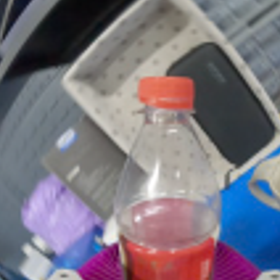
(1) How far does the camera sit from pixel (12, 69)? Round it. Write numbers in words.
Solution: thirty-seven centimetres
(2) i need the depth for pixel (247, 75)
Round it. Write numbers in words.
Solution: thirty-four centimetres
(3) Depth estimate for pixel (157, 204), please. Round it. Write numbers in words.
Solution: ten centimetres
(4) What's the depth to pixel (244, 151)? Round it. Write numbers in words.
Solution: thirty-eight centimetres
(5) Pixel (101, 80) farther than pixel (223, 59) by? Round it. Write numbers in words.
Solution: twelve centimetres
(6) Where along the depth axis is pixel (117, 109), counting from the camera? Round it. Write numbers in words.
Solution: forty-six centimetres
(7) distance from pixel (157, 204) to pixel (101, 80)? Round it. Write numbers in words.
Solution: thirty-nine centimetres
